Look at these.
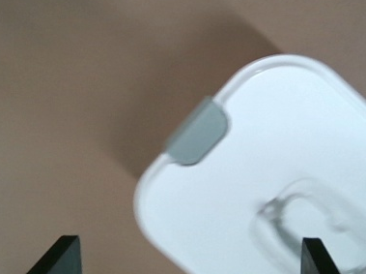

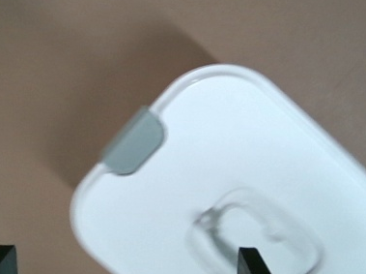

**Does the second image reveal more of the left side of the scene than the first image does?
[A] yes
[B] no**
[B] no

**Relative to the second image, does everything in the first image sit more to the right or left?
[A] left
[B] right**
[B] right

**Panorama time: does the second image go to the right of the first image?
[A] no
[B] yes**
[B] yes

